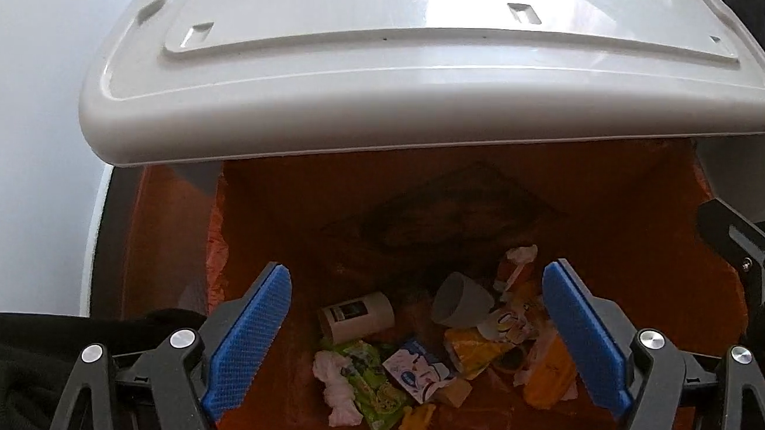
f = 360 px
Prompt: Does the white cup near 463,299 measure less than 10 cm from side to side?
Response: Yes.

Prompt: Find which of the orange liner and the paper cup near 358,314 lies farther from the camera.
Response: The paper cup.

